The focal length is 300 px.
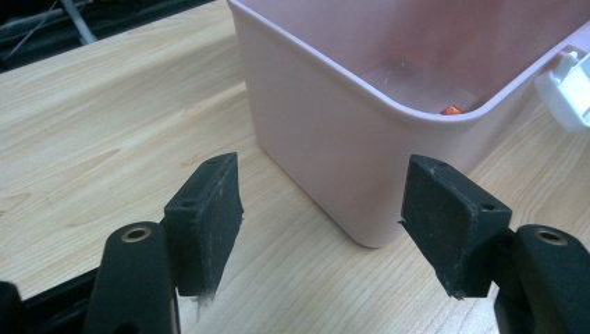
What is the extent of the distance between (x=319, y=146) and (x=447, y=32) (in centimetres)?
21.4

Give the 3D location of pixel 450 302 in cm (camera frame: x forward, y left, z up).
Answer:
(18.6, -9.6, -8.4)

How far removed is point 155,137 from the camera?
27.6 cm

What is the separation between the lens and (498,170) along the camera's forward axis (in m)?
0.251

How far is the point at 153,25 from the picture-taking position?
402 mm

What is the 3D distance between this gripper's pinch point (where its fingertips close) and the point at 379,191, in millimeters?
52

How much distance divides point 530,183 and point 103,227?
33.4 cm

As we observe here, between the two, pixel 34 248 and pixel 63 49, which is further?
pixel 63 49

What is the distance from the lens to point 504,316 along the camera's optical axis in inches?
2.54

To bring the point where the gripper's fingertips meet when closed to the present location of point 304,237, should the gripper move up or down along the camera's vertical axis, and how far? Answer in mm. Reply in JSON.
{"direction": "down", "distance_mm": 42}

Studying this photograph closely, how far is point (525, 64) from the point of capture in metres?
0.255

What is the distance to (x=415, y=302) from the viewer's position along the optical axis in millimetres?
187

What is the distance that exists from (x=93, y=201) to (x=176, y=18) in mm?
293

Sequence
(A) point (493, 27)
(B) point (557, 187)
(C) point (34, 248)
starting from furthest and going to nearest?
(A) point (493, 27) > (B) point (557, 187) > (C) point (34, 248)

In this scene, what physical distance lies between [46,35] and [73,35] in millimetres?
134

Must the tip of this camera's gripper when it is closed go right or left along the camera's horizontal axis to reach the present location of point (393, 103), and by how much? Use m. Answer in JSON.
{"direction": "right", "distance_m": 0.025}

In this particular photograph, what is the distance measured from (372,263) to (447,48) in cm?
23.3

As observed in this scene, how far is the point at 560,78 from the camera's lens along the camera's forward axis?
0.141 m

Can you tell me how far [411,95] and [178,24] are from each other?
31.6 centimetres

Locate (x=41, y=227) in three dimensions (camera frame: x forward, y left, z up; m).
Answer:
(0.221, 0.187, -0.044)

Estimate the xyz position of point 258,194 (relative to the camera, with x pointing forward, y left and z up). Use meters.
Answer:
(0.237, 0.029, -0.021)

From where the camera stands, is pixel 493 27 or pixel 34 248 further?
pixel 493 27

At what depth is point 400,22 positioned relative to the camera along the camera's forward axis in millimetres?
307

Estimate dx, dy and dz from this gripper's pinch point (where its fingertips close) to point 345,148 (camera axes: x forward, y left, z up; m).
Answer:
(0.041, -0.016, 0.017)

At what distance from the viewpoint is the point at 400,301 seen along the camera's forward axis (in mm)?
187

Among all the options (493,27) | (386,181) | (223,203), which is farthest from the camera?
(493,27)
